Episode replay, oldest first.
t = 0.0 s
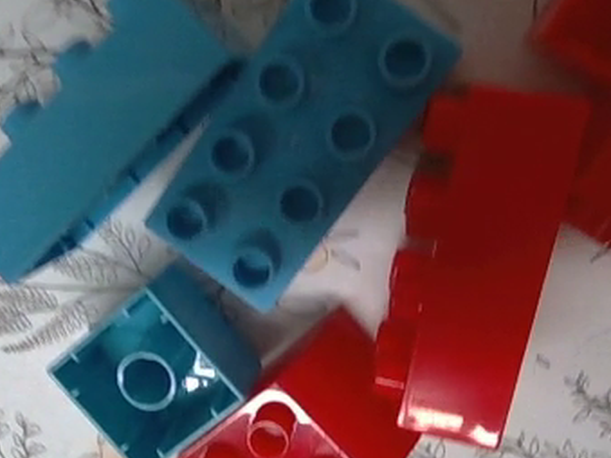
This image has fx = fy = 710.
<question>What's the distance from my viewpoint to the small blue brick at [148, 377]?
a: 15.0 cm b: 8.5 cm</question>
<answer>a: 15.0 cm</answer>
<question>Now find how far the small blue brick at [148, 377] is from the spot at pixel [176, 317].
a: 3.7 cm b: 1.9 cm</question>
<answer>b: 1.9 cm</answer>
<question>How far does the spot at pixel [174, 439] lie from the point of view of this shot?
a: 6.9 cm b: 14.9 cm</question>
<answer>b: 14.9 cm</answer>
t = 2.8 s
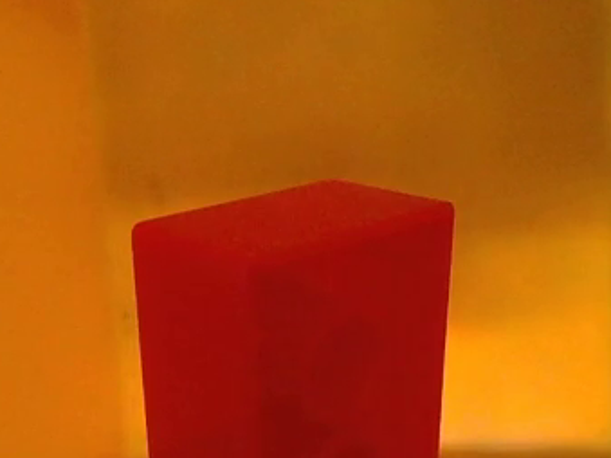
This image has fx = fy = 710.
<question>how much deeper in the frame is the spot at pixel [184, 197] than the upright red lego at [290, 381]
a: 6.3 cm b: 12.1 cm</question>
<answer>a: 6.3 cm</answer>
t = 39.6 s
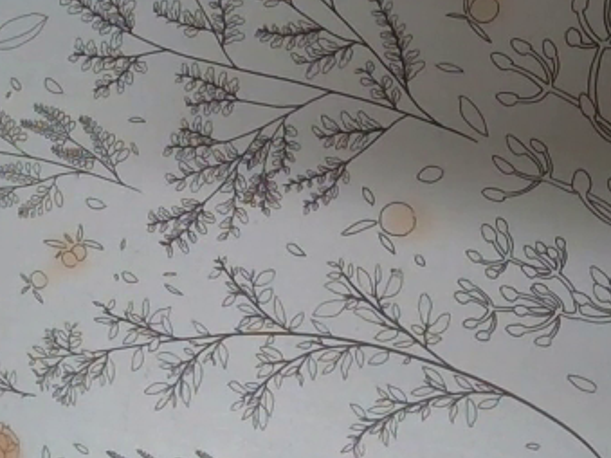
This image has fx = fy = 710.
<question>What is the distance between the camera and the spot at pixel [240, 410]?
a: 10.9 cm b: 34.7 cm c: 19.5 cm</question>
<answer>c: 19.5 cm</answer>
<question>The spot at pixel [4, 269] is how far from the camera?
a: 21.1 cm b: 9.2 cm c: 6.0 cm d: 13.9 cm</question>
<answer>a: 21.1 cm</answer>
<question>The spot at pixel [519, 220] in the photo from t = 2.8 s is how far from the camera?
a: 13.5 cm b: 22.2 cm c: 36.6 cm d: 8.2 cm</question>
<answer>a: 13.5 cm</answer>
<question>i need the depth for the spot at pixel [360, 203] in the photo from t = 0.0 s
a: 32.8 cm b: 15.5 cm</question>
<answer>b: 15.5 cm</answer>
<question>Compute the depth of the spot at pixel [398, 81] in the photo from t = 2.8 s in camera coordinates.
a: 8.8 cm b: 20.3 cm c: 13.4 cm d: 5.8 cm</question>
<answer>c: 13.4 cm</answer>
